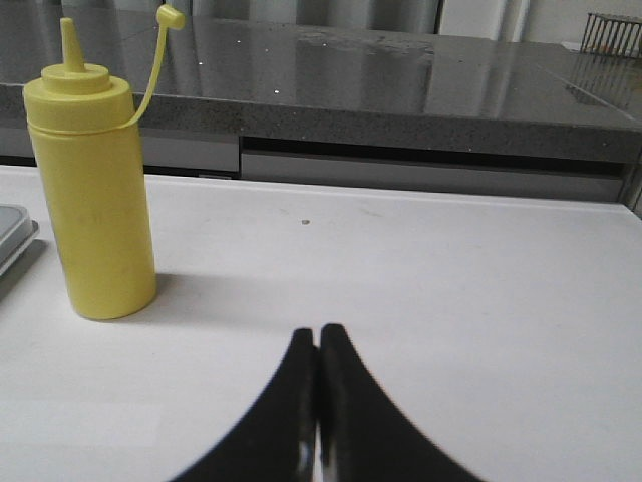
sideways alignment to the bottle (centimetres; count left as positive): +14.2
axial distance tip to the bottle (centimetres): 19.5
the bottle vert. offset from the gripper's centerline, wrist cam (centimetres; use signs: + is up): +3.0
